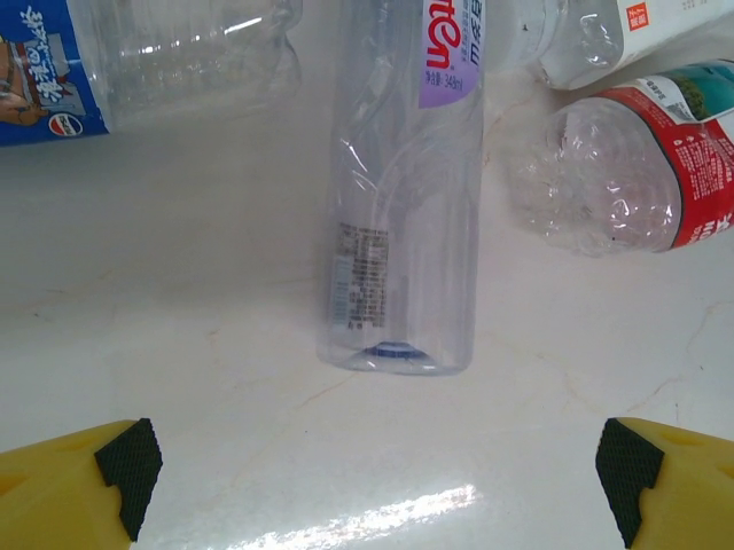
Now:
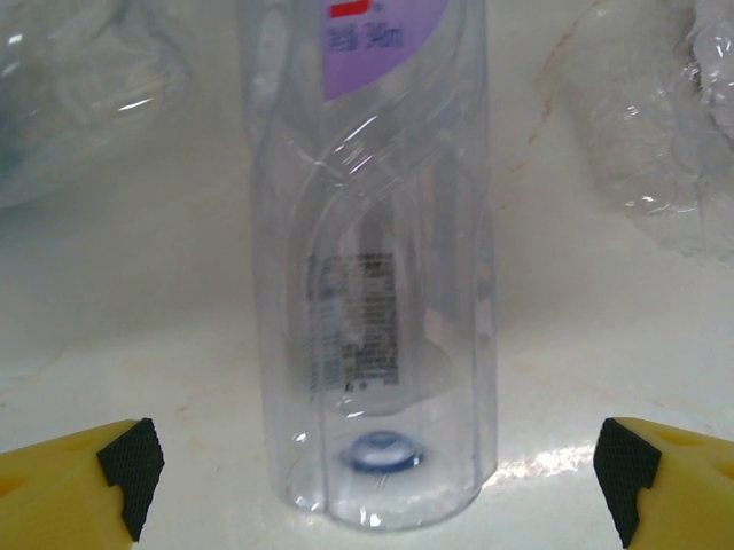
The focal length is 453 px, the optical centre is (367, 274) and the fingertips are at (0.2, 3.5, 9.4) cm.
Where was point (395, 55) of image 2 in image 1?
[457, 94]
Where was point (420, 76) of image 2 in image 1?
[465, 109]
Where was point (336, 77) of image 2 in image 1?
[427, 97]
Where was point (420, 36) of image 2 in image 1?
[468, 88]
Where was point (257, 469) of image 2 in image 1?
[269, 387]
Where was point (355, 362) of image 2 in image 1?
[356, 306]
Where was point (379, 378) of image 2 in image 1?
[370, 321]
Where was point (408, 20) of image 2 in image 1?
[464, 78]
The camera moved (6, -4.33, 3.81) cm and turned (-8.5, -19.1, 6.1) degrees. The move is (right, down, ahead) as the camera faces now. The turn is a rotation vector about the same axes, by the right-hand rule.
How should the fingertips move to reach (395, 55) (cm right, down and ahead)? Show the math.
Same point in image 1: (457, 94)
Lens distortion: small
Without the rotation = (457, 94) rotated by (8.5, 19.1, -6.1) degrees = (618, -41)
Shift in x = 618 - 395 = 223 px
Pixels from centre = 618 - 367 = 251 px
Depth = (focal length * move right - pixels from centre * move ahead) / shift = (453 * 6 - 251 * 3.81) / 223 = (2718 - 956.31) / 223 = 1761.69 / 223 = 7.9 cm
Right of the camera = (x - centre x) * depth / focal length = (395 - 367) * 7.9 / 453 = 0.5 cm
Down from the camera = (y - centre y) * depth / focal length = (55 - 274) * 7.9 / 453 = -3.8 cm
Offset = (right, down, depth) - fingertips = (0.5, -3.8, 7.9) - (0.2, 3.5, 9.4) = (0.3, -7.3, -1.5) cm
Is that point where the fingertips would close? no
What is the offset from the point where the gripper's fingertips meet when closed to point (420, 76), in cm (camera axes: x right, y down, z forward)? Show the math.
Same point in image 1: (465, 109)
Lens distortion: small
Without the rotation = (465, 109) rotated by (8.5, 19.1, -6.1) degrees = (630, -25)
Shift in x = 630 - 420 = 210 px
Pixels from centre = 630 - 367 = 263 px
Depth = (focal length * move right - pixels from centre * move ahead) / shift = (453 * 6 - 263 * 3.81) / 210 = (2718 - 1002.03) / 210 = 1715.97 / 210 = 8.2 cm
Right of the camera = (x - centre x) * depth / focal length = (420 - 367) * 8.2 / 453 = 1.0 cm
Down from the camera = (y - centre y) * depth / focal length = (76 - 274) * 8.2 / 453 = -3.6 cm
Offset = (right, down, depth) - fingertips = (1.0, -3.6, 8.2) - (0.2, 3.5, 9.4) = (0.8, -7.1, -1.2) cm
Is that point where the fingertips would close? no
